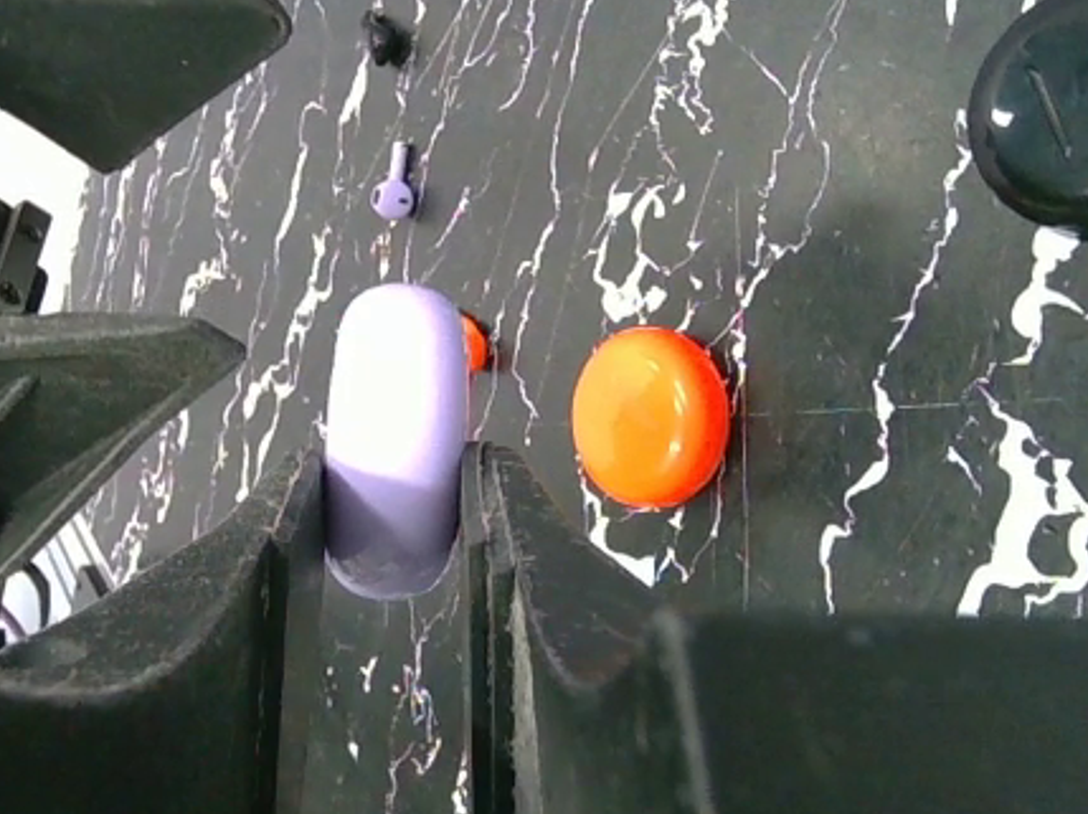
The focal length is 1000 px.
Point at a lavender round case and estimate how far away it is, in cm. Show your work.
Location: (404, 412)
Edge pixels: (376, 599), (411, 284)
Apparent span = √((411 − 376)² + (599 − 284)²) = 317 px
Real span ≈ 4.7 cm
Distance from the camera = focal length × real span ÷ apparent span = 1000 × 4.7 ÷ 317 = 14.8 cm
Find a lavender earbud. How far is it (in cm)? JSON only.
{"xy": [391, 193], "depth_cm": 38.9}
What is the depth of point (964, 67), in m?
0.223
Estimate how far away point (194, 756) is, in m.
0.062
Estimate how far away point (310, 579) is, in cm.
11.9
